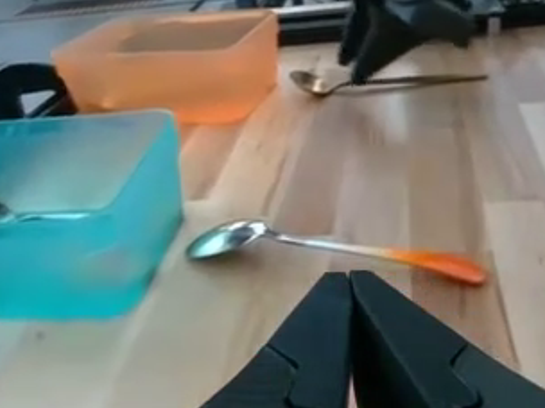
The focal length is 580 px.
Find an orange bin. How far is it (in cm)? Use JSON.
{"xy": [185, 65], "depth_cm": 47.8}
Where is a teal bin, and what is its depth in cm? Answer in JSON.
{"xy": [51, 267], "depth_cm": 28.6}
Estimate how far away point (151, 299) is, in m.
0.310
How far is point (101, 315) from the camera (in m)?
0.302
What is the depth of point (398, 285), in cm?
29.5
